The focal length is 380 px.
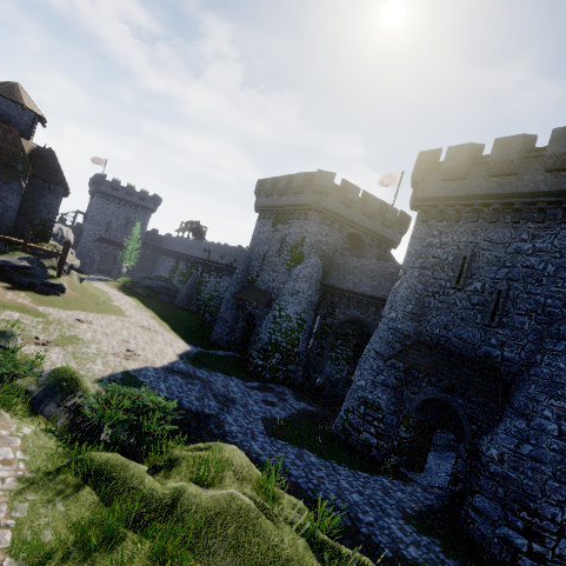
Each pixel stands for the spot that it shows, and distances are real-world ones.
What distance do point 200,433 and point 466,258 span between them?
15.1m

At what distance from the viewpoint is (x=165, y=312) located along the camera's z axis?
1758 inches

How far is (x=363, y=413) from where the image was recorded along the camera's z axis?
20355 mm

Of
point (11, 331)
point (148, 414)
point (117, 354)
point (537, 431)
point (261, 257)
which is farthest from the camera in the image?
point (261, 257)

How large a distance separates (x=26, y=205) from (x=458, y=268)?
3773cm

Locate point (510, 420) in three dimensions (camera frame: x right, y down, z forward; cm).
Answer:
(905, 550, 1492)

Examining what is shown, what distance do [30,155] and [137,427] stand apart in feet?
119

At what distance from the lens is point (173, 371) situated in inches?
902

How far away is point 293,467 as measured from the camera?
50.8ft

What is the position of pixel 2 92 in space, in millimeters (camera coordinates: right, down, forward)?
(-25167, -17102, 34086)

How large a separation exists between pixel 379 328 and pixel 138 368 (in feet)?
45.2

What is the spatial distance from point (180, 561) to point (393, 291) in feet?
59.1

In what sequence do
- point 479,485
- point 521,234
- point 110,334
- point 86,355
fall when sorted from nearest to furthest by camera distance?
point 479,485, point 521,234, point 86,355, point 110,334

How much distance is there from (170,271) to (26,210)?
108 ft

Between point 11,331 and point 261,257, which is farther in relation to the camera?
point 261,257

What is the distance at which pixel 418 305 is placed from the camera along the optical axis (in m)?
20.5

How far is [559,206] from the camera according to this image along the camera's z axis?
52.7 feet

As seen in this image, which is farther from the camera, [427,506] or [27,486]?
[427,506]

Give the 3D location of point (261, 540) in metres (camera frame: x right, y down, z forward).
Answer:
(-0.37, 4.46, 6.50)

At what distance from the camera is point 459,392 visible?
17.5 metres

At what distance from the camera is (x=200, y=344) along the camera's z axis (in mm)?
34078

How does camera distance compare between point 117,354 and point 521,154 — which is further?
point 117,354

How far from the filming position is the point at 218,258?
5080cm
